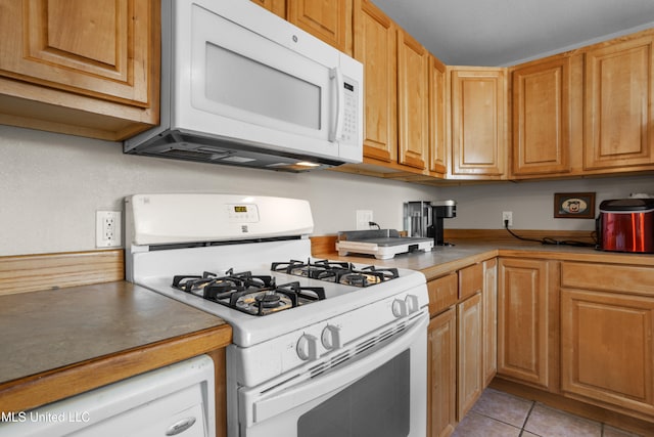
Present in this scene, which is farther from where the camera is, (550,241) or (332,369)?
(550,241)

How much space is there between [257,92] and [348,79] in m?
0.48

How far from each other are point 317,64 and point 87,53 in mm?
708

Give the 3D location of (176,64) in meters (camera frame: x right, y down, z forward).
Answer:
(-0.39, -0.39, 0.88)

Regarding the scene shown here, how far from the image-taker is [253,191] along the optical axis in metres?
1.50

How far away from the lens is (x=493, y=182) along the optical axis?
2.69m

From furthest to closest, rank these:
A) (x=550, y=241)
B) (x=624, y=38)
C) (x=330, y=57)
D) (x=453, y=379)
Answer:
(x=550, y=241) → (x=624, y=38) → (x=453, y=379) → (x=330, y=57)

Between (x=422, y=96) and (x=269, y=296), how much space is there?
1655mm

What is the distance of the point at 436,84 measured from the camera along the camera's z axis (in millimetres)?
2188

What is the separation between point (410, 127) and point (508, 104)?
0.94 meters

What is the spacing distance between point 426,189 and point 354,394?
217cm

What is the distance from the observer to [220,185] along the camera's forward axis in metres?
1.38

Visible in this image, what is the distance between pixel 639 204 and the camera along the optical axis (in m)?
1.85

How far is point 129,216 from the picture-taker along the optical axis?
107cm

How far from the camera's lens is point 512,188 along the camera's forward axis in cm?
268

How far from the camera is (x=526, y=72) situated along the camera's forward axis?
2.29 m

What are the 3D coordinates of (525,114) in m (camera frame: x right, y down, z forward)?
(1.33, -0.70, 2.30)

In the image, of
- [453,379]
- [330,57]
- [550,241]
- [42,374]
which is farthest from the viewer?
[550,241]

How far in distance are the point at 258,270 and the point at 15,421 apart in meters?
0.89

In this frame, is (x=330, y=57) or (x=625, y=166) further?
(x=625, y=166)

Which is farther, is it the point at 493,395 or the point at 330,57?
the point at 493,395

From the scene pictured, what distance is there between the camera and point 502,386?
2180 millimetres

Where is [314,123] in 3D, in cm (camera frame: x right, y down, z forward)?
(-5, -34, 124)
